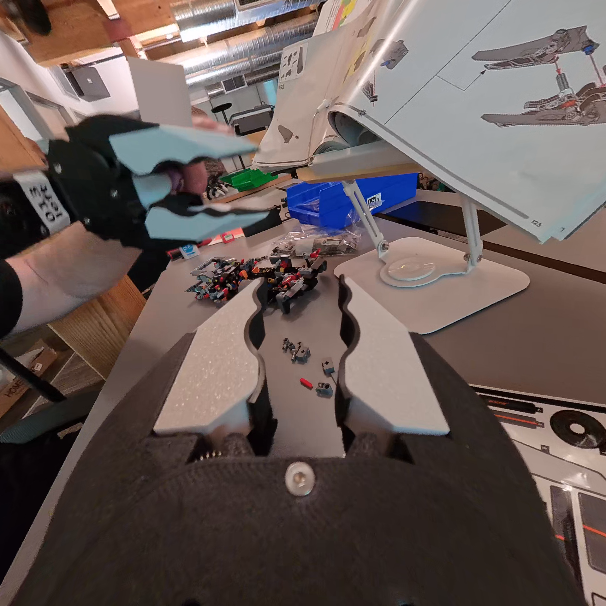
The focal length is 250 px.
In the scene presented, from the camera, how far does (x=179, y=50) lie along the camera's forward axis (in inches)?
192.16

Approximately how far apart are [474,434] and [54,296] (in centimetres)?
50.9

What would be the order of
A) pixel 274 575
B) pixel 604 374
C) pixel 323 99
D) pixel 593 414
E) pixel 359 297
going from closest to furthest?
pixel 274 575 < pixel 359 297 < pixel 593 414 < pixel 604 374 < pixel 323 99

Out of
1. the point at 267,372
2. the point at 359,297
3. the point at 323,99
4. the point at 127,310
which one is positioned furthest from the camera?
the point at 127,310

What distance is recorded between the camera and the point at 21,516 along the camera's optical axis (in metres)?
0.283

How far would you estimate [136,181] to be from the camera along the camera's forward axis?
0.204 m

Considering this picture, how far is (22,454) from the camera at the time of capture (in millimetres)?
342

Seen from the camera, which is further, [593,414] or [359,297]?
[593,414]

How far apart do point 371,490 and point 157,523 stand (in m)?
0.038

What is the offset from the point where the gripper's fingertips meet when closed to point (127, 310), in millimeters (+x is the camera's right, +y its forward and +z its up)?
(-514, 590, -37)

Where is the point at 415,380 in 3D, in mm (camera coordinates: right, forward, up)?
(33, 75, -23)

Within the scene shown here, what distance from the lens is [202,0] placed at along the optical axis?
3.324 meters

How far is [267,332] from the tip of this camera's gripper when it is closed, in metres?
0.218

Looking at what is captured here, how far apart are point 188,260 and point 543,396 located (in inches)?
32.97

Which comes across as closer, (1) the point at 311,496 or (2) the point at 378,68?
(1) the point at 311,496

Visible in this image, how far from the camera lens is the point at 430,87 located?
190 mm

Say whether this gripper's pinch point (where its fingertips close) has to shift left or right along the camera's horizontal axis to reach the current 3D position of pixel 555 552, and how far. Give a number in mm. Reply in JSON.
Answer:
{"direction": "right", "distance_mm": 43}

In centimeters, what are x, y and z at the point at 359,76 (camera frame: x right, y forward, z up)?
(4.8, 21.7, 19.3)

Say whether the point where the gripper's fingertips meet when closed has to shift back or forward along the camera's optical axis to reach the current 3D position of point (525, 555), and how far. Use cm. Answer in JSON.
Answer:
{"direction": "back", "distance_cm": 10.9}

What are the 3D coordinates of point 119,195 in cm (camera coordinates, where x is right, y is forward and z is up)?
(-14.1, 19.5, 8.2)

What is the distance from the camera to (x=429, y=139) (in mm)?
182

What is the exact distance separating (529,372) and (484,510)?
0.216 metres

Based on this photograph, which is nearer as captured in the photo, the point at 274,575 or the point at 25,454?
the point at 274,575

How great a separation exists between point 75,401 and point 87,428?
0.421m

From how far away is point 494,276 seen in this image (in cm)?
30.8

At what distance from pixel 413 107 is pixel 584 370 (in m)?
0.239

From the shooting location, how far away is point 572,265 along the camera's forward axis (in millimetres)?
290
